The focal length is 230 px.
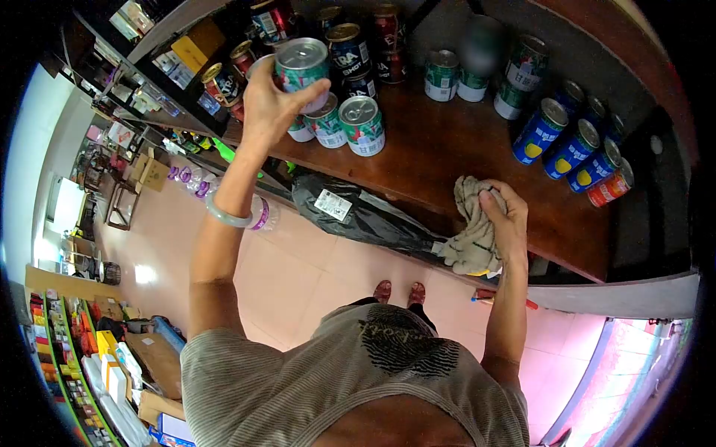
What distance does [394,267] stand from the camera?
4.303 feet

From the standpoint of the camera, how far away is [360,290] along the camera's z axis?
1.27 m

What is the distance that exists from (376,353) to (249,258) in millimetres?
1461

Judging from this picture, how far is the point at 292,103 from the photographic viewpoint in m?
0.22

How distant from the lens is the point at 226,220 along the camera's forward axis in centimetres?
23.8

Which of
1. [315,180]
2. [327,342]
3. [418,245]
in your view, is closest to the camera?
[327,342]

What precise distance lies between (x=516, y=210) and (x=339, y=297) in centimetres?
116.4

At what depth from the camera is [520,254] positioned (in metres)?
0.25

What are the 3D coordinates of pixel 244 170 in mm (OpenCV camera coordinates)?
(-119, -49, 220)

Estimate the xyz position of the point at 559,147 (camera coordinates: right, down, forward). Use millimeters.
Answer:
(350, -120, 266)

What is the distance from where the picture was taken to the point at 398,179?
403mm

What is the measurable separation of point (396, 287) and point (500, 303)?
39.69 inches

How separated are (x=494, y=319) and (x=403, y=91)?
0.47 m

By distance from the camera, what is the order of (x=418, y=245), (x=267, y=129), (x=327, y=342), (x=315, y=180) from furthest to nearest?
(x=315, y=180) → (x=418, y=245) → (x=327, y=342) → (x=267, y=129)

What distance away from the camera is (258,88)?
8.20 inches

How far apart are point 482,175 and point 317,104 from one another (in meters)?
0.31

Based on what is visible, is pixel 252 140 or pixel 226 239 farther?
pixel 226 239

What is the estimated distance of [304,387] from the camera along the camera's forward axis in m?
0.16

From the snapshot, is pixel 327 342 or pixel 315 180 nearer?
pixel 327 342

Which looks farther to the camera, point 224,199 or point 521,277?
point 521,277

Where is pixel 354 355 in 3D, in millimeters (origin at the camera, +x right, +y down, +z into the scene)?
(-2, 161, 230)

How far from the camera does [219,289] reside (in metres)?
0.25

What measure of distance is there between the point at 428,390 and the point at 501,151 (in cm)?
41.2
